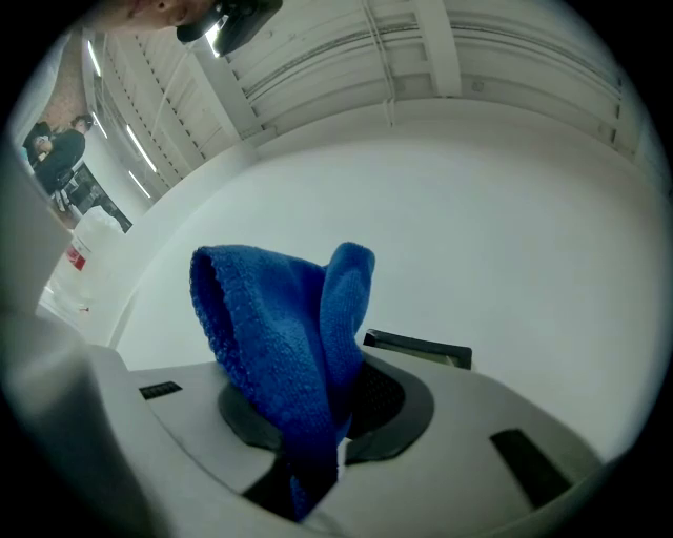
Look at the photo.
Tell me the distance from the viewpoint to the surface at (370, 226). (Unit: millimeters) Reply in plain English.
The surface at (370, 226) lies at roughly 211mm from the camera.
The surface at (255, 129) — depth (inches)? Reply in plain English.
The camera sees the surface at (255, 129) at a depth of 32.6in.
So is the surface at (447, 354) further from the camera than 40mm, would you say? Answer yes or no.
yes
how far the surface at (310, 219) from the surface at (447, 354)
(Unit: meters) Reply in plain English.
The distance from the surface at (310, 219) to the surface at (447, 354) is 0.265m.
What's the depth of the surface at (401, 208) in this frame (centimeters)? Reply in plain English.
In this image, the depth of the surface at (401, 208) is roughly 21.1cm.
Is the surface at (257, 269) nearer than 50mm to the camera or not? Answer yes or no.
no
